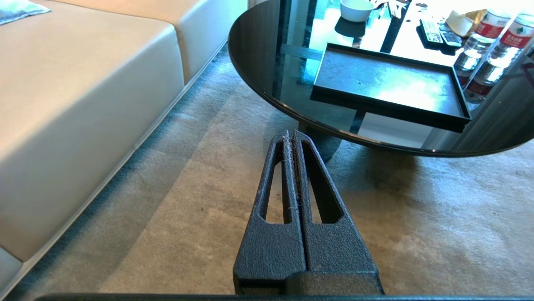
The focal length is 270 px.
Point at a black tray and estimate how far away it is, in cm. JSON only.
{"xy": [377, 82], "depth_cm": 68.6}
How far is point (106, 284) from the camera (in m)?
0.747
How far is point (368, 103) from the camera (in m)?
0.630
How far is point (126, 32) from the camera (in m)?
0.856
